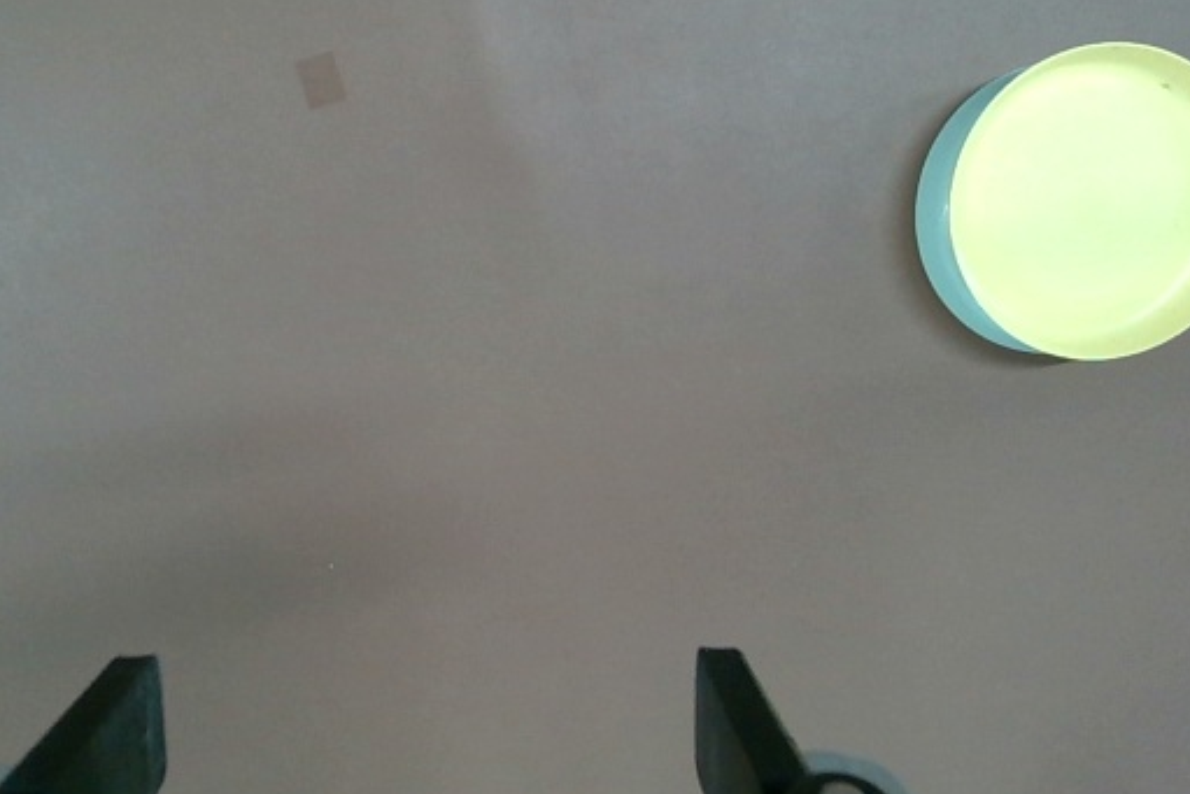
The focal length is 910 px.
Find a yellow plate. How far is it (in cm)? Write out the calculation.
Position in the image: (1091, 178)
Edges: (1088, 47), (1088, 357)
Apparent span = 357 − 47 = 310 px
Physical span ≈ 18.4 cm
Depth = focal length × physical span / apparent span = 910 × 18.4 / 310 = 54.0 cm
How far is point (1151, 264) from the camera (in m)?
0.55
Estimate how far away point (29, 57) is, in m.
0.54
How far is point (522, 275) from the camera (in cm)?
56.0
